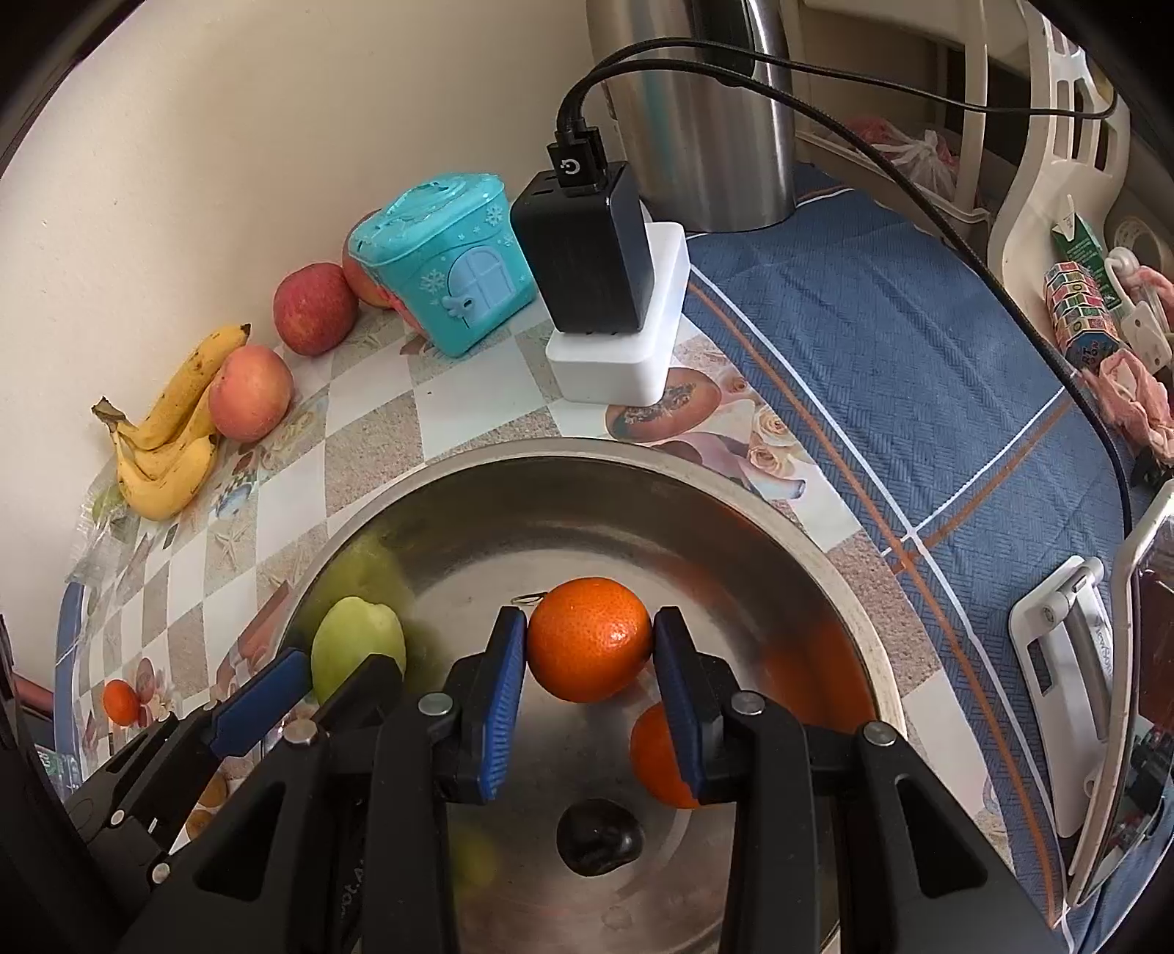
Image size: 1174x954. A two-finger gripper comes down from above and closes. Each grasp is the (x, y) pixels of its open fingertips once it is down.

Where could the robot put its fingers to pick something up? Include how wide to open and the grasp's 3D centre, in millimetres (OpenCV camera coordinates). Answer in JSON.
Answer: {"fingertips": [[547, 785], [665, 872]], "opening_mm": 50, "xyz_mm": [6, 105, 117]}

